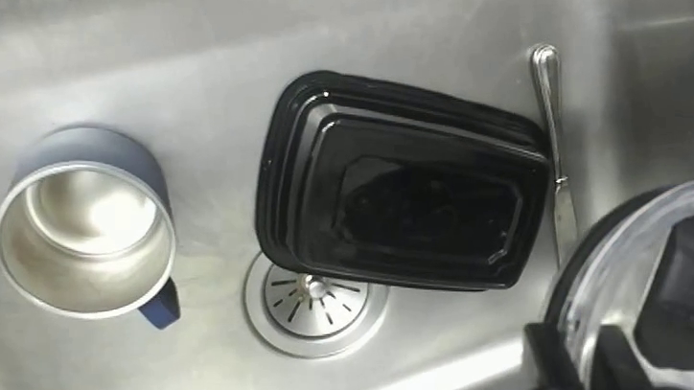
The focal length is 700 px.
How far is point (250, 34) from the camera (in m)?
0.467
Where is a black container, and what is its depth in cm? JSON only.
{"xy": [407, 179], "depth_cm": 49.3}
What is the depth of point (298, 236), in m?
0.491
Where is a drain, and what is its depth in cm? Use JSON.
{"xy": [313, 313], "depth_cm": 57.2}
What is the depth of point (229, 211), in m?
0.511
